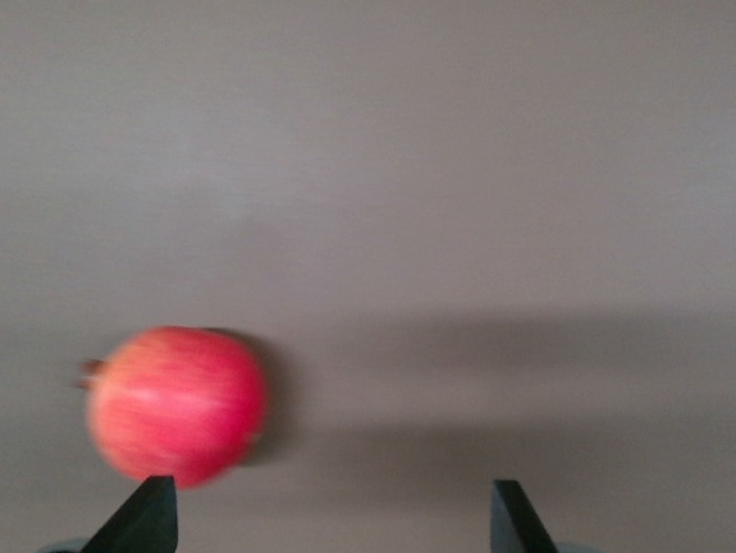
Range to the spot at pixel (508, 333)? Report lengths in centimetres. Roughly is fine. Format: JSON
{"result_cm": 29}

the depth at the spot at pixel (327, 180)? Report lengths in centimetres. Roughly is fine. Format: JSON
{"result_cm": 29}

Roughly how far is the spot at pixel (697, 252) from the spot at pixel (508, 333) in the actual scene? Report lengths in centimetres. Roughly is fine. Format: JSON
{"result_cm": 11}

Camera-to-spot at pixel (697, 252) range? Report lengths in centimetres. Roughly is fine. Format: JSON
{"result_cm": 28}

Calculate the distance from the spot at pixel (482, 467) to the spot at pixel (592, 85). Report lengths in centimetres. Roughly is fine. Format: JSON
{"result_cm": 21}

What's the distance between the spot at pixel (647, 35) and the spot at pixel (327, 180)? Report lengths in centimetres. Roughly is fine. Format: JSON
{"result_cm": 18}

